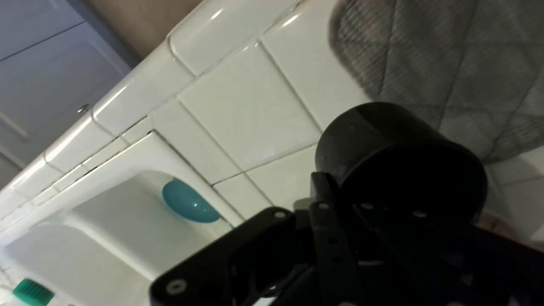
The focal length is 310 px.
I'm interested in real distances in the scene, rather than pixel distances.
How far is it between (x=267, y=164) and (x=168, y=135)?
0.386ft

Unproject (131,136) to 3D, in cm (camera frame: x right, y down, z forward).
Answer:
(-16.9, -2.2, 36.9)

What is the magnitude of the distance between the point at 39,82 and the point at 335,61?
1.231m

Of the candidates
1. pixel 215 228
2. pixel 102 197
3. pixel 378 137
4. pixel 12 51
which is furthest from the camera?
pixel 12 51

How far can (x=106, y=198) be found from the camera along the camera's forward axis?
0.664 metres

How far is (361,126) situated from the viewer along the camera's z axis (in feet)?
0.549

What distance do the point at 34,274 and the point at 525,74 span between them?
111.5 cm

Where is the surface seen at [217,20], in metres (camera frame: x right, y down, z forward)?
(-0.046, -0.108, 0.249)

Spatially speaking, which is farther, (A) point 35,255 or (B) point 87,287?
(B) point 87,287

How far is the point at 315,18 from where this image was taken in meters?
0.228

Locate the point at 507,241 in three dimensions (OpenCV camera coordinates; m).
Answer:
(0.078, 0.029, 0.104)

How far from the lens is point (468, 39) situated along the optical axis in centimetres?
20.4

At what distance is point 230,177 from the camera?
37.2cm

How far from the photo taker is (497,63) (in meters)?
0.207

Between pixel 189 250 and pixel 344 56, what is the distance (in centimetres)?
68.8

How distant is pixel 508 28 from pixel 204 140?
0.275 m

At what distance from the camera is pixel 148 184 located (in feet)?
2.426

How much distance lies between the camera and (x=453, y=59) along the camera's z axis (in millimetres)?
214

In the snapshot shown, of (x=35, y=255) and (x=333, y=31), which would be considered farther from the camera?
(x=35, y=255)

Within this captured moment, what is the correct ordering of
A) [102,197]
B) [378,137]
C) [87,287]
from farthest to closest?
[87,287]
[102,197]
[378,137]

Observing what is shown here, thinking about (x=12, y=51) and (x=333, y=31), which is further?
(x=12, y=51)

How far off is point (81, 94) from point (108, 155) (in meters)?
0.981

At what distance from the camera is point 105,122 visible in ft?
1.193
